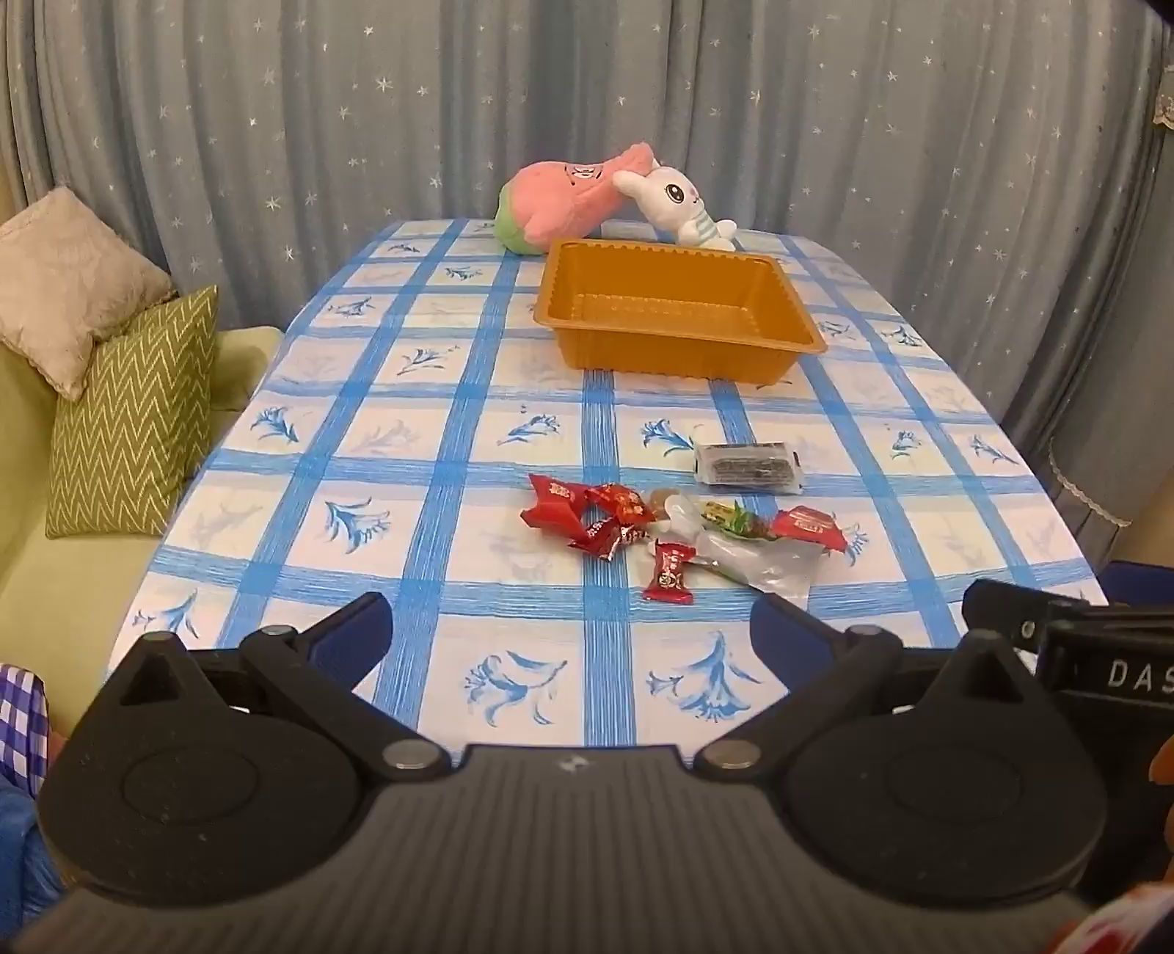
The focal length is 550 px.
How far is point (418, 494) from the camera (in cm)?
39.1
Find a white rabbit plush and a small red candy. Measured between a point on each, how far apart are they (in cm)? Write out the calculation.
White rabbit plush: at (666, 197), depth: about 65.2 cm
Small red candy: at (666, 588), depth: about 33.1 cm
Difference in the image plane: about 43.2 cm
Depth difference = 65.2 - 33.1 = 32.1 cm
Total distance = sqrt(difference in the image plane^2 + depth difference^2) = sqrt(43.2^2 + 32.1^2) = 53.8 cm
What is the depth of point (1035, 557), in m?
0.343
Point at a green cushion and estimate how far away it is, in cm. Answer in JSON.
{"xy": [124, 445], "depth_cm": 69.1}
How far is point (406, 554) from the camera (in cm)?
34.9
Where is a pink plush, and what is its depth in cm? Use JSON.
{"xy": [552, 200], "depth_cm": 66.7}
